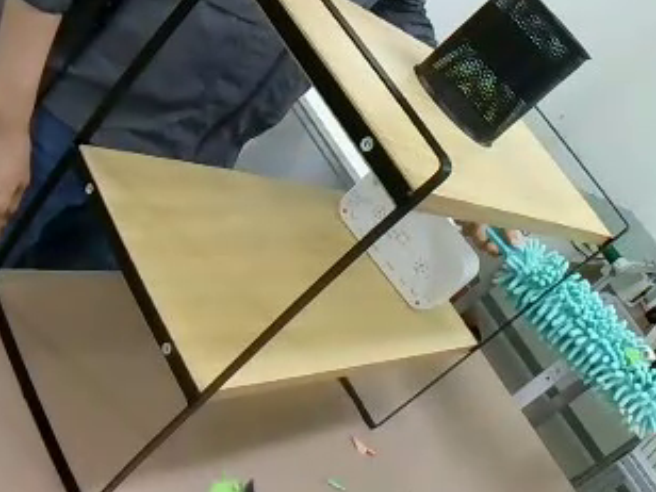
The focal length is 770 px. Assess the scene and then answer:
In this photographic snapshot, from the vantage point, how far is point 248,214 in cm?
62.7

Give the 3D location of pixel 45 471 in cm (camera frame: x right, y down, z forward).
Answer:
(-20.7, 15.9, 51.9)

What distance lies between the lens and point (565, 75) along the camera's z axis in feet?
1.671

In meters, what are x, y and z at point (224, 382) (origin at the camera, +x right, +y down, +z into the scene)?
(-0.063, 0.081, 0.457)

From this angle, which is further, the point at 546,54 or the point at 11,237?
the point at 11,237

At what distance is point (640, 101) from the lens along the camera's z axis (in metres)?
3.458

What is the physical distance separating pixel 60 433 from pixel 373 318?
27.9cm

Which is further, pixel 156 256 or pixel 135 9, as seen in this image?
pixel 135 9

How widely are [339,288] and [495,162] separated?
0.611 feet

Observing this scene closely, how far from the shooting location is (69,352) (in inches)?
24.21

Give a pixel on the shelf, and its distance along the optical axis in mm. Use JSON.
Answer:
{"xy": [241, 252], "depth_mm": 583}

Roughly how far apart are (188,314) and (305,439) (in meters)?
0.308

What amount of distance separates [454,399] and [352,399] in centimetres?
22.5

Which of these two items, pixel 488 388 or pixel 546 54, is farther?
pixel 488 388

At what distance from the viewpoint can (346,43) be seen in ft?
1.441

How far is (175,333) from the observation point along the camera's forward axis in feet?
1.537

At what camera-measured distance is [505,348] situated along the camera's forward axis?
3.894 meters

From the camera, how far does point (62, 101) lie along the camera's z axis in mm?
776
